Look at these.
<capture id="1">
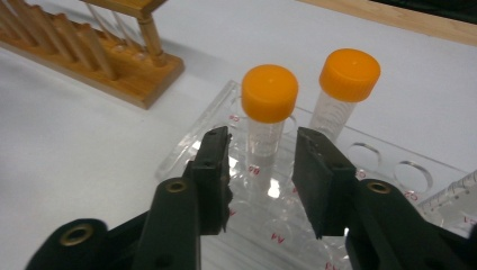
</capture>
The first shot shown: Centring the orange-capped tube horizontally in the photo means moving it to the left.
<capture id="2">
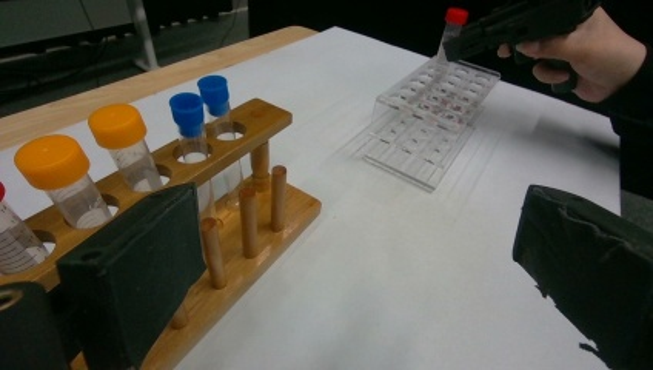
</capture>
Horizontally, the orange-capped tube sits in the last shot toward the left.
